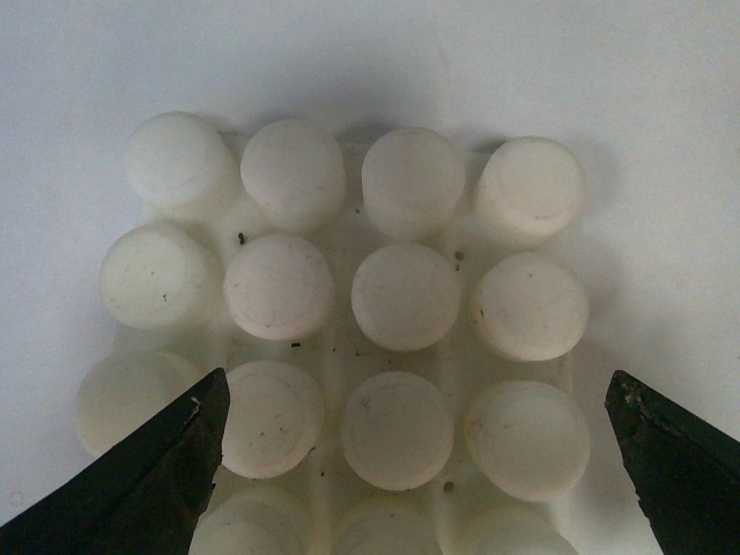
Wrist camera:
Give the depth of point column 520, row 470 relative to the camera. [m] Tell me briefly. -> Around 0.101 meters.
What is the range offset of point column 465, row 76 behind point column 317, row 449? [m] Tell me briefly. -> Depth difference is 0.026 meters.
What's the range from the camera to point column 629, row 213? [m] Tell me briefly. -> The camera is 0.133 meters from point column 629, row 213.
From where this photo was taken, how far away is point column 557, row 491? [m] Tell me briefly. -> It's 0.100 meters away.
